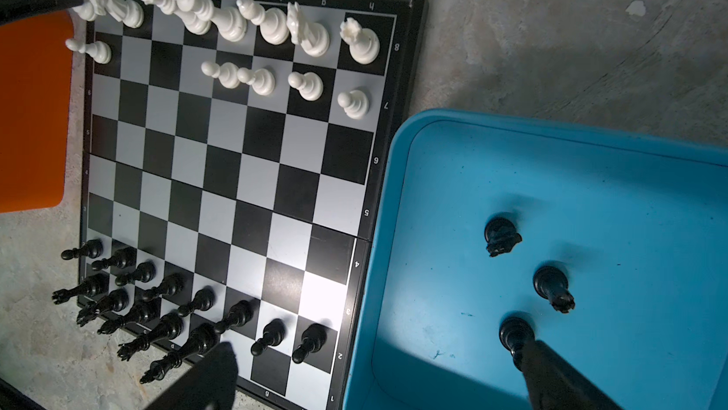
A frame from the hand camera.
Q1. Going by the photo, to move the blue tray @ (659, 225) to where the white pawn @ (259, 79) is, would you go right or left?
1) left
2) right
A1. 1

Q2. The board @ (233, 181) is where the blue tray @ (659, 225) has to end up. Which way does it move, left or right?
1) right
2) left
A2. 2

Q3. Which way in the image, up or down, should the robot move the white pawn to put it at the board @ (233, 181)?
1) up
2) down
A3. 2

Q4. To be placed on the blue tray @ (659, 225), does the white pawn have to go down or up in the frame?
1) up
2) down
A4. 2

Q5. Would the fingertips stop short of being level with the blue tray @ (659, 225) if the gripper moved 200 millimetres the way it points?
1) Yes
2) No
A5. 2

